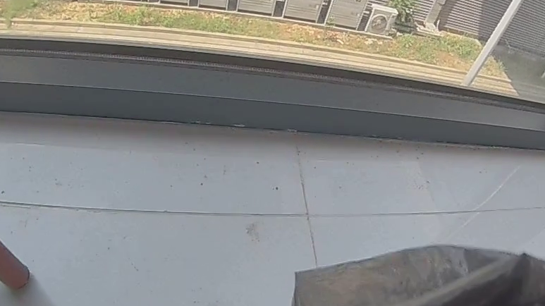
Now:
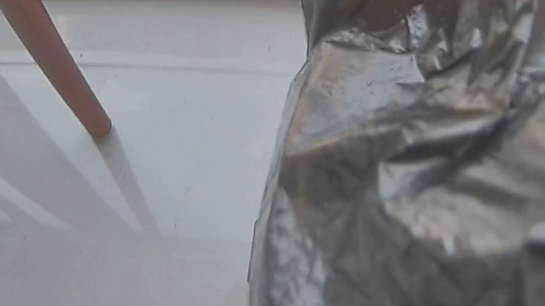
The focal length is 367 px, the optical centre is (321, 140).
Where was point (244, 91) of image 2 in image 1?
[176, 235]
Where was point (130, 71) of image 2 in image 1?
[57, 211]
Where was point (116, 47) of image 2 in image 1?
[45, 183]
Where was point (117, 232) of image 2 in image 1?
out of view
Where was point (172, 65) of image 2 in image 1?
[101, 206]
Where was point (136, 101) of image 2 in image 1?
[62, 246]
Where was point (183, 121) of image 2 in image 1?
[110, 271]
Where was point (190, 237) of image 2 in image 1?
out of view
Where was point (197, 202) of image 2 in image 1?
out of view
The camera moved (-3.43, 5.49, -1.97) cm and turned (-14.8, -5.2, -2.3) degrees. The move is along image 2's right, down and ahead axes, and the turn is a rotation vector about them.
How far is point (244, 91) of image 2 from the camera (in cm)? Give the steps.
Match in image 1: (176, 235)
Lens distortion: too large to triangulate
Depth by eye ≈ 42.7 cm
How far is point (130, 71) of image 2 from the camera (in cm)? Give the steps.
Match in image 1: (57, 211)
Lens distortion: too large to triangulate
Depth by eye ≈ 40.3 cm
